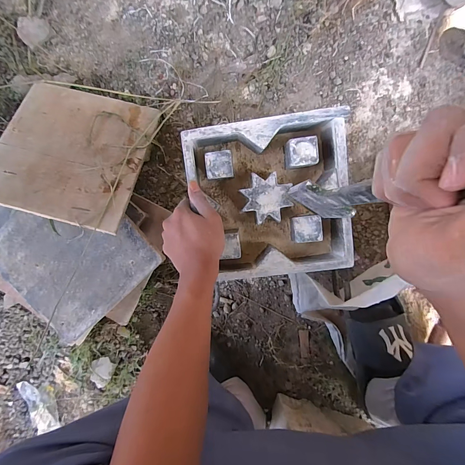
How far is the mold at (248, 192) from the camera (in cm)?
42.7
